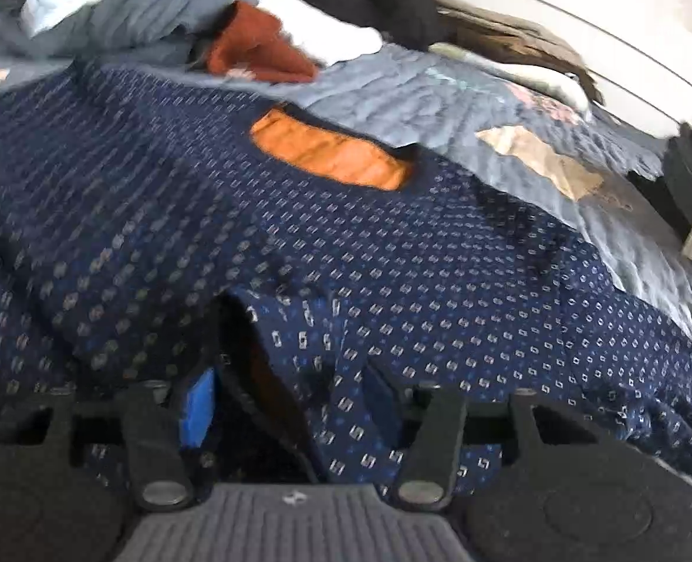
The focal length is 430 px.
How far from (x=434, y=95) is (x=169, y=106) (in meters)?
0.475

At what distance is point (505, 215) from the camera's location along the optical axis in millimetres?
335

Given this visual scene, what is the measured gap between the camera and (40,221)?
0.619 feet

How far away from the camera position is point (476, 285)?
25.5cm

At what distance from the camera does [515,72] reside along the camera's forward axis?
1053 mm

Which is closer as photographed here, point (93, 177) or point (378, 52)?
point (93, 177)

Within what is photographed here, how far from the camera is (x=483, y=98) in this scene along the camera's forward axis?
75.0 centimetres

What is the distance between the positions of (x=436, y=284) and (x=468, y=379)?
67 mm

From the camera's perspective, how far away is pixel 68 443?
2.45 inches

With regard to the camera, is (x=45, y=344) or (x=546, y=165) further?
(x=546, y=165)

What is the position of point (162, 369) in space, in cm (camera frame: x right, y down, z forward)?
(-6.9, 3.5, 15.4)

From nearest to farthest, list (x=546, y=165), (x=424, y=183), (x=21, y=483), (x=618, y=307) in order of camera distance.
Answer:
(x=21, y=483) < (x=618, y=307) < (x=424, y=183) < (x=546, y=165)

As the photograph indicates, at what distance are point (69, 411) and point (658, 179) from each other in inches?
32.40

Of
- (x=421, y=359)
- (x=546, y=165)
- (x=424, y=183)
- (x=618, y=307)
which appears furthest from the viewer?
(x=546, y=165)

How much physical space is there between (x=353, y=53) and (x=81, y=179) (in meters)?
0.594

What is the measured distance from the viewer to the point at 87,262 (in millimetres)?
179

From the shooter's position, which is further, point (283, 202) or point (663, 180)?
point (663, 180)

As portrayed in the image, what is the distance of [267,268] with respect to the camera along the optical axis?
0.209 m

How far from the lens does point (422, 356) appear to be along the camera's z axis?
19.9 centimetres

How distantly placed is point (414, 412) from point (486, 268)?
19.5 cm

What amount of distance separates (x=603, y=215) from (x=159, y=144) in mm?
481

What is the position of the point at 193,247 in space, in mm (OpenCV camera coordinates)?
(-75, -16, 207)

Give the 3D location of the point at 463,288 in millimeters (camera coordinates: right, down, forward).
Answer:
(69, 5, 251)
